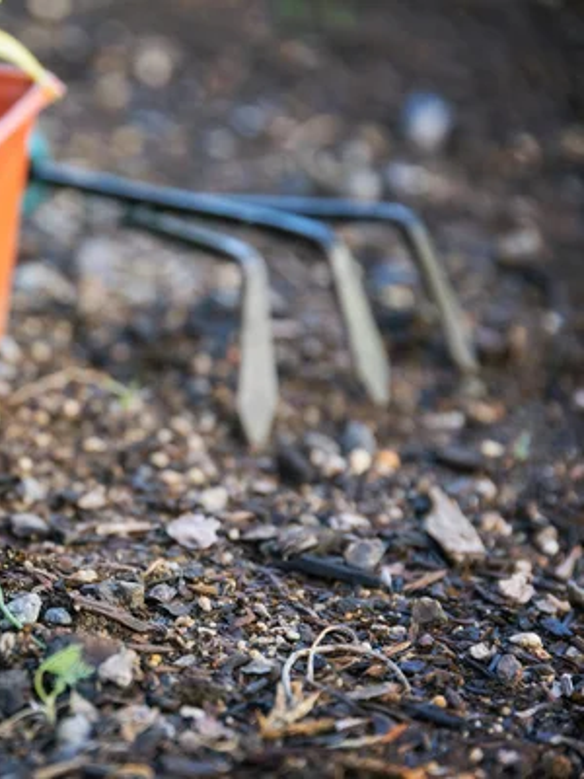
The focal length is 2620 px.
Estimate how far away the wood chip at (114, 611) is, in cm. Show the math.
Opposite edges: (71, 595), (154, 631)
True size: about 2.4 cm
Size in pixels = sqrt((154 - 71)^2 + (631 - 595)^2) = 90 px
Depth = focal length * true size / size in pixels = 2620 * 2.4 / 90 = 69.9 cm
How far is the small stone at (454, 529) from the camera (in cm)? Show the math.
Opposite edges: (429, 487), (481, 559)
True size: about 2.6 cm
Size in pixels = sqrt((481 - 429)^2 + (559 - 487)^2) = 89 px
Depth = focal length * true size / size in pixels = 2620 * 2.6 / 89 = 76.5 cm
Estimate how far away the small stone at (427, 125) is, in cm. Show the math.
Opposite edges: (427, 92), (427, 151)
True size: about 2.4 cm
Size in pixels = 151 - 92 = 59 px
Depth = focal length * true size / size in pixels = 2620 * 2.4 / 59 = 106.6 cm
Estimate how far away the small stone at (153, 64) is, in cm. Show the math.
Opposite edges: (154, 39), (154, 88)
True size: about 2.1 cm
Size in pixels = 88 - 39 = 49 px
Depth = focal length * true size / size in pixels = 2620 * 2.1 / 49 = 112.3 cm
